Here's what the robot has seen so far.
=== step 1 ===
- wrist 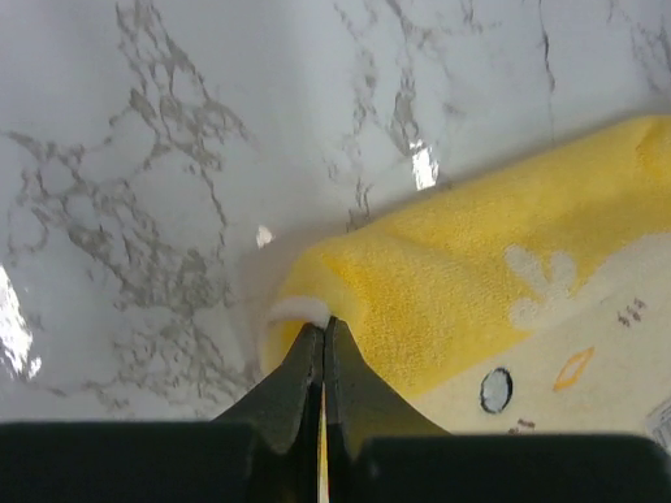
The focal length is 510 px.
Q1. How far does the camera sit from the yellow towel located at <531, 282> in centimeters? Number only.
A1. 19.1

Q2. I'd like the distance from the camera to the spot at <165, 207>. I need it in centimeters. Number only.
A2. 15.3

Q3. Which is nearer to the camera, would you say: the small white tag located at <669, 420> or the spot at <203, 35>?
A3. spot at <203, 35>

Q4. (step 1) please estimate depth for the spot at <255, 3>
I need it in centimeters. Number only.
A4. 15.7

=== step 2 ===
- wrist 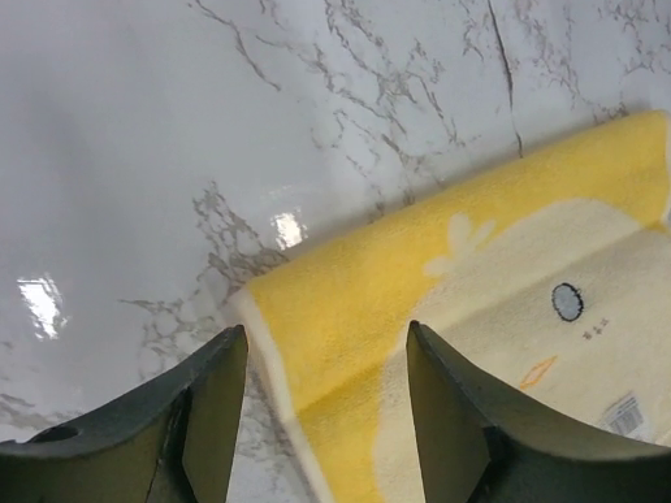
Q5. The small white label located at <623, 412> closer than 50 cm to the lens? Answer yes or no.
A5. Yes

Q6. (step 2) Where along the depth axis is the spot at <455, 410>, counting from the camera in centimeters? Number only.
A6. 9.2

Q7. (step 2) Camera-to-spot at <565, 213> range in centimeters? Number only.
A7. 26.8

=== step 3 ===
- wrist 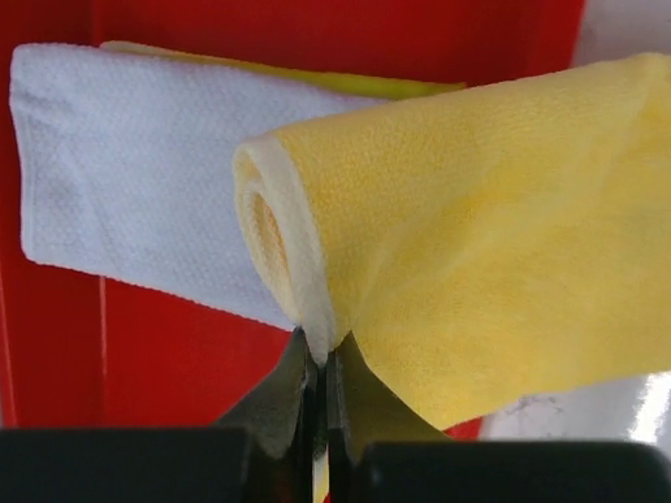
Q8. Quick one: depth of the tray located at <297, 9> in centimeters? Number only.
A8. 27.8

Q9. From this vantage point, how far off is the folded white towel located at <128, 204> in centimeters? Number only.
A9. 27.8

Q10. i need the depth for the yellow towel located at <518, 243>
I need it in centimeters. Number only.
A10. 18.0

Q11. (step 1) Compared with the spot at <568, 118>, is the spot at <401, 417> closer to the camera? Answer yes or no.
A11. Yes

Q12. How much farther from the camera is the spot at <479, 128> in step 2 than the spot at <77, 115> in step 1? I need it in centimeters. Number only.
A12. 10.4

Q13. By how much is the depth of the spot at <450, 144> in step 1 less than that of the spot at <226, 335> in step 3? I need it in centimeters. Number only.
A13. 15.3

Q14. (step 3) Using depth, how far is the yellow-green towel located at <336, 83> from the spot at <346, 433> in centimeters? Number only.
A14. 21.0

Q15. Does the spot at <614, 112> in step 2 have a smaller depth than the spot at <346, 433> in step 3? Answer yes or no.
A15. No

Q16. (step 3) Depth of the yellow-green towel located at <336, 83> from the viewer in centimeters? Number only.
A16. 25.2

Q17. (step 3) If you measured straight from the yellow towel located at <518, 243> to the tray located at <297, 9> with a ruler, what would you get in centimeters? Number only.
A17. 18.2

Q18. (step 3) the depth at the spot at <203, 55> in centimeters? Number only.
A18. 30.3

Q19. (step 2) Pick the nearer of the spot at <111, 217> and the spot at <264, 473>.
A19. spot at <111, 217>

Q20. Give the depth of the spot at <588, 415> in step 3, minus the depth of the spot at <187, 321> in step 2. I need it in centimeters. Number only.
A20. 7.8

